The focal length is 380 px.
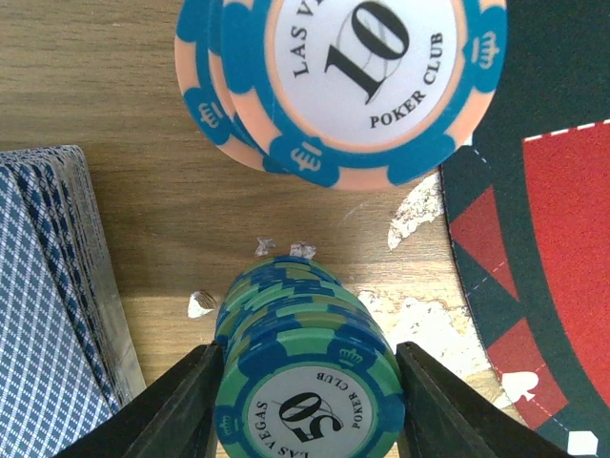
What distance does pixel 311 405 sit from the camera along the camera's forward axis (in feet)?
0.250

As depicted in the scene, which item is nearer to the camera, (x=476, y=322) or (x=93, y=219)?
(x=93, y=219)

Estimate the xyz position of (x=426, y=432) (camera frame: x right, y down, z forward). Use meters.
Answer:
(0.025, 0.040, 0.074)

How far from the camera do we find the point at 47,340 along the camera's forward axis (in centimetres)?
8.8

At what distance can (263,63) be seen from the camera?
0.051 m

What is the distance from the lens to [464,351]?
128 millimetres

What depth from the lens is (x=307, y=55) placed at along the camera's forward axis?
5.1cm

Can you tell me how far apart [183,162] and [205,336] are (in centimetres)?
5.6

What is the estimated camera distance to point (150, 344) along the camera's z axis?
12.0 centimetres

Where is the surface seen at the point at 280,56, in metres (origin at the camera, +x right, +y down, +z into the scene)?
(-0.003, -0.024, 0.051)

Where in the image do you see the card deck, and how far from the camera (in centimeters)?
(48, 305), 8.5 centimeters

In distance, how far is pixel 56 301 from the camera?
0.084 m

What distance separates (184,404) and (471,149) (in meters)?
0.096

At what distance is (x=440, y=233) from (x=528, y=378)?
2.55 inches

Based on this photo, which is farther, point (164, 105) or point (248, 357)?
point (164, 105)

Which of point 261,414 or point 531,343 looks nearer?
point 261,414

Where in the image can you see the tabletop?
(124, 86)

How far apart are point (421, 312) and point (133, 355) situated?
90mm

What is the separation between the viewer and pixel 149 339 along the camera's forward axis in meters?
0.120
